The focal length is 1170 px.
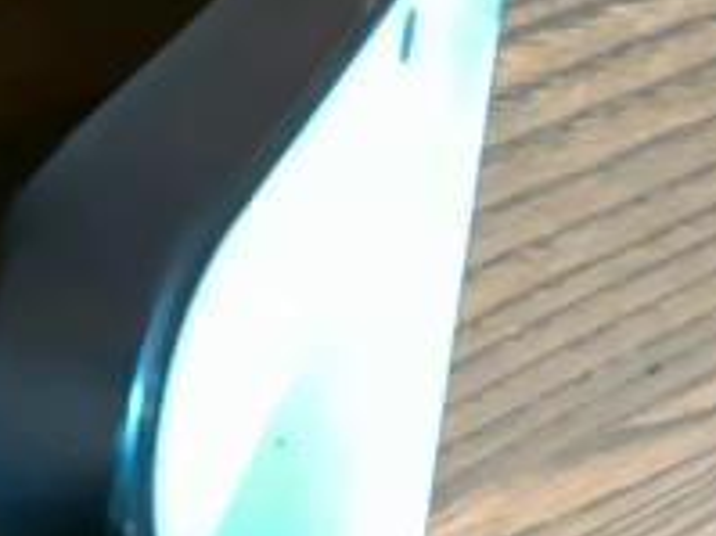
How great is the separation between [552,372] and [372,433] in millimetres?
70

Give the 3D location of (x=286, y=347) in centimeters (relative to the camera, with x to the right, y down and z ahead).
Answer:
(-0.4, 0.4, 6.5)

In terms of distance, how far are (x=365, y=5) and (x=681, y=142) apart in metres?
0.09

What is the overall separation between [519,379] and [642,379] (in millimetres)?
33

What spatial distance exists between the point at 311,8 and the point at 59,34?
2.4 centimetres

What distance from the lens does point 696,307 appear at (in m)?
0.18

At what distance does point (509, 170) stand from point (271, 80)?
0.07 meters

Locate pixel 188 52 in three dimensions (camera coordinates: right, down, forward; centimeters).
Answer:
(-0.9, -1.2, 6.3)

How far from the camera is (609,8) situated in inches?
5.06

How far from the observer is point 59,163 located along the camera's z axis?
55mm

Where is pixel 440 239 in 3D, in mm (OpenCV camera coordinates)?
(7, -2, 102)

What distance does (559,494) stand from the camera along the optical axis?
179mm

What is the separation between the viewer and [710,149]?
0.522ft

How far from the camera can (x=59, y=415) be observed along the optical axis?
0.05 m

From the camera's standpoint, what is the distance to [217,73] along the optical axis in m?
0.06

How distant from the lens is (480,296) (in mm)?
138

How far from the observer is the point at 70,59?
85mm
